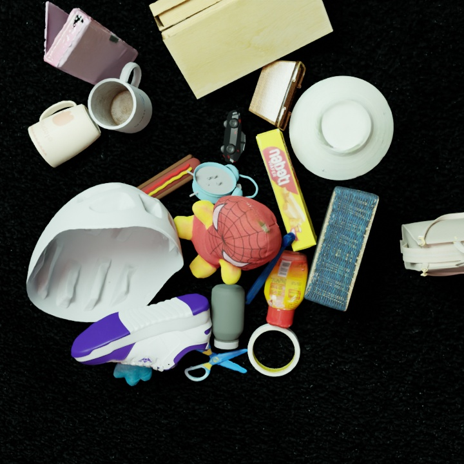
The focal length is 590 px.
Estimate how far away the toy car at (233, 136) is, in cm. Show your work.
Edges: (237, 109), (230, 163)
True span ≈ 9.5 cm
Apparent span = √((237 − 230)² + (163 − 109)²) = 54 px
Depth = focal length × true span ÷ apparent span = 590 × 9.5 ÷ 54 = 103.8 cm
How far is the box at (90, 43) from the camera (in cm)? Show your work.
Edges: (46, 2), (134, 61)
True span ≈ 17.1 cm
Apparent span = √((134 − 46)² + (61 − 2)²) = 106 px
Depth = focal length × true span ÷ apparent span = 590 × 17.1 ÷ 106 = 95.2 cm
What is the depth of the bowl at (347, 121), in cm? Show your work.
Edges: (289, 127), (394, 127)
True span ≈ 17.6 cm
Apparent span = 394 − 289 = 105 px
Depth = focal length × true span ÷ apparent span = 590 × 17.6 ÷ 105 = 98.9 cm
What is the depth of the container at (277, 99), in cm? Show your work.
Edges: (299, 61), (275, 127)
True span ≈ 11.8 cm
Apparent span = √((299 − 275)² + (127 − 61)²) = 70 px
Depth = focal length × true span ÷ apparent span = 590 × 11.8 ÷ 70 = 99.5 cm
